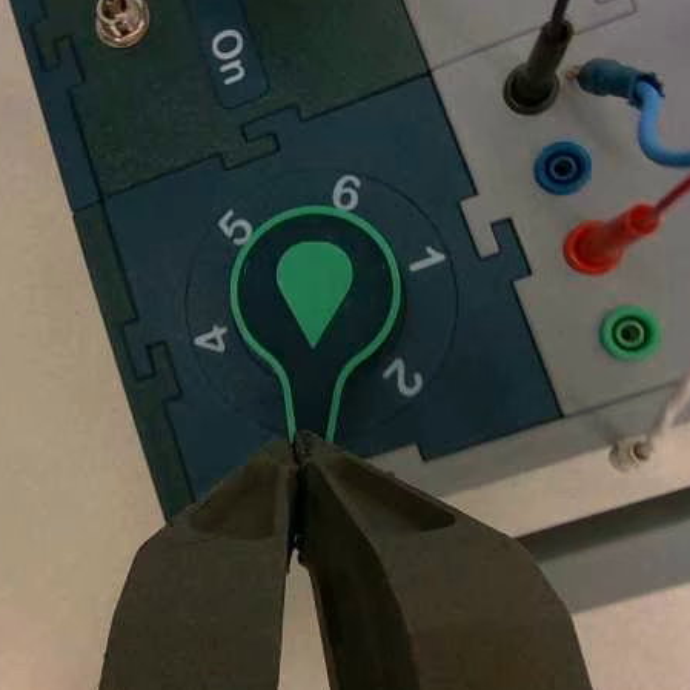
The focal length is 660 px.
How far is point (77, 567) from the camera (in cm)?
27.8
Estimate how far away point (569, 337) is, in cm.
16.6
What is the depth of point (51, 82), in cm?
19.7
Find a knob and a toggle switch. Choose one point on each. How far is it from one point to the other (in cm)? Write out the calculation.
Knob: at (315, 294), depth ≈ 15.7 cm
Toggle switch: at (123, 17), depth ≈ 18.8 cm
Gap in the image plane ≈ 9.8 cm
Depth gap = 18.8 − 15.7 = 3.1 cm
Distance = √(gap in the image plane² + depth gap²) = √(9.8² + 3.1²) = 10.3 cm
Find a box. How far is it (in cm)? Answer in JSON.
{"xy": [285, 119], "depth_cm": 18.3}
